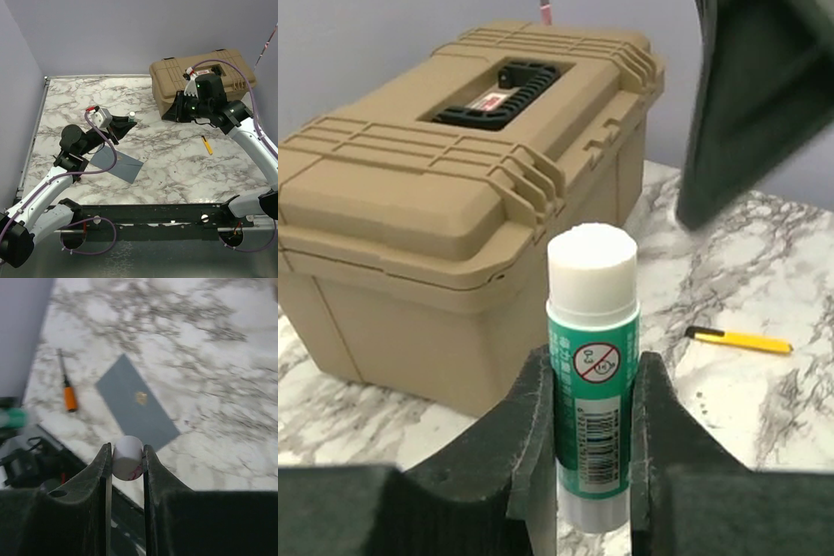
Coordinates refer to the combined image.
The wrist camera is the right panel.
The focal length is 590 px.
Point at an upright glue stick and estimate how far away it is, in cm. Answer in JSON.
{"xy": [591, 300], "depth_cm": 11.2}
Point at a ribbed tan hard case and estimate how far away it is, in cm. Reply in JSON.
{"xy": [430, 210], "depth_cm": 37.8}
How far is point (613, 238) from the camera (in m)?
0.116
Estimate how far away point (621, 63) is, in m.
0.598
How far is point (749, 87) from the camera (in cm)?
21.5
